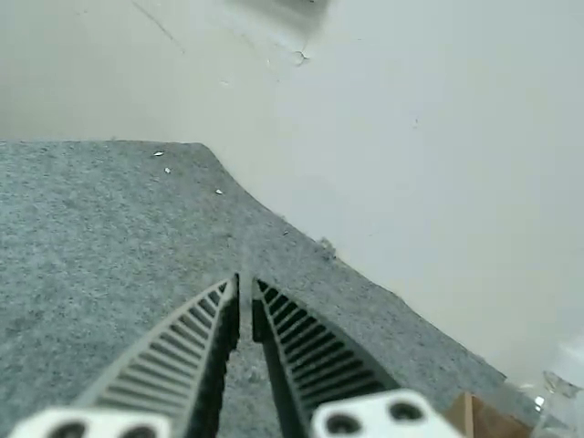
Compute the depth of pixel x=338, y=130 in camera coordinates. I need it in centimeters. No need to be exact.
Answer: 50 cm
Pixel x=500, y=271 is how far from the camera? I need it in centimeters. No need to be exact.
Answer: 44 cm
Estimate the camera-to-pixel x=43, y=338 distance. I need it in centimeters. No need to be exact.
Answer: 22 cm
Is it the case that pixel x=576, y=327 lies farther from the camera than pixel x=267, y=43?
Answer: no
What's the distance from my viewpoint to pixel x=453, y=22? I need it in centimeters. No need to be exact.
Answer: 41 cm
